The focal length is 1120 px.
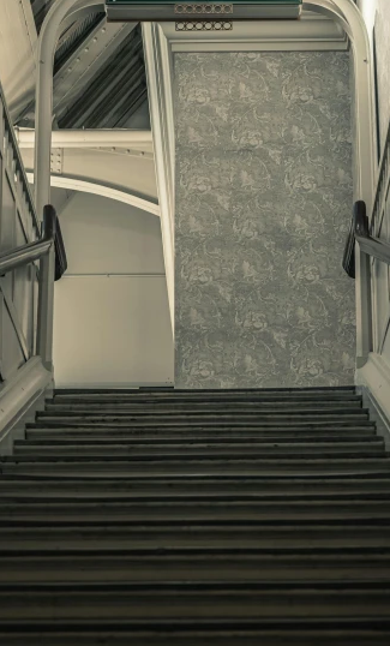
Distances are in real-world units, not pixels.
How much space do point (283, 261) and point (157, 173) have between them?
3.94 metres

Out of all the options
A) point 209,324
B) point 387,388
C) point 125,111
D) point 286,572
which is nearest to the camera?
point 286,572

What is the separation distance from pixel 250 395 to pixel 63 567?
2.47 metres

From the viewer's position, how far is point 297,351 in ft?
32.8

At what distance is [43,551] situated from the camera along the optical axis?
3789mm

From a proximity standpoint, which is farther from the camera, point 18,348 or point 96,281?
point 96,281

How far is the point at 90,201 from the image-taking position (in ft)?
60.7

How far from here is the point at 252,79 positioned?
1047 cm

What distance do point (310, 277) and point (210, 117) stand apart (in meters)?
1.78

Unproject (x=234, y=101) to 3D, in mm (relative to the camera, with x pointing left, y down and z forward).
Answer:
(-369, -2062, 10446)

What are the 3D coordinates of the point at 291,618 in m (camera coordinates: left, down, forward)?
(-0.28, 0.85, 3.25)

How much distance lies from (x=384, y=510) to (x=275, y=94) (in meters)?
6.85

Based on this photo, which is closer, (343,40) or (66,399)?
(66,399)

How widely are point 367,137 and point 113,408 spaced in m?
2.90

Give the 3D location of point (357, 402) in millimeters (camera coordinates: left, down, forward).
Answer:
(-844, 416, 5859)

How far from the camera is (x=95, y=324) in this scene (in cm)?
1821

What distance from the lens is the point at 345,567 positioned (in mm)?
3684

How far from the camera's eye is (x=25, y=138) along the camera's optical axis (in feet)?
44.9

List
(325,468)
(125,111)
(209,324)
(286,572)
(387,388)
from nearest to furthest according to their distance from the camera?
1. (286,572)
2. (325,468)
3. (387,388)
4. (209,324)
5. (125,111)

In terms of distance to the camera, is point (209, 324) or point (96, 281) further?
point (96, 281)

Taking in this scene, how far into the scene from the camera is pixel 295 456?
4.77m

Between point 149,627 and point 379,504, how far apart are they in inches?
50.5

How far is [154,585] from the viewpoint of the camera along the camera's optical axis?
352cm
